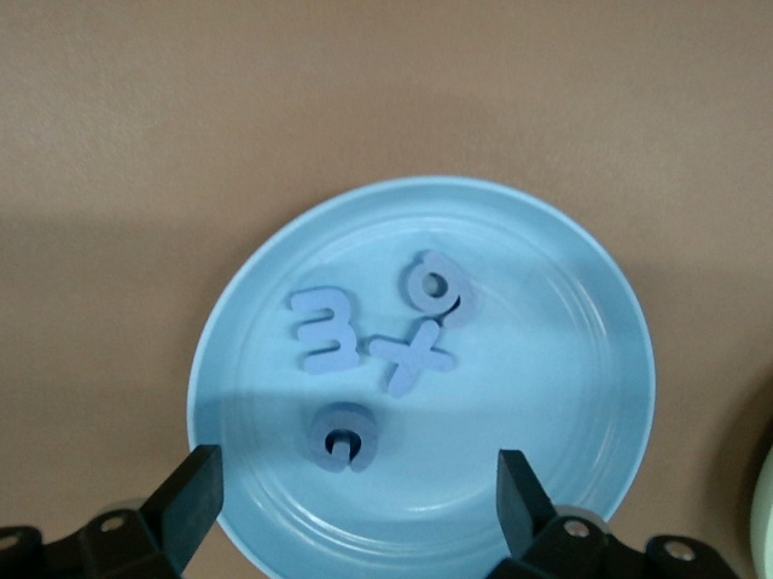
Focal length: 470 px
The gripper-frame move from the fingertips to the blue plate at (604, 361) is eleven centimetres to the right, three centimetres up and five centimetres forward.
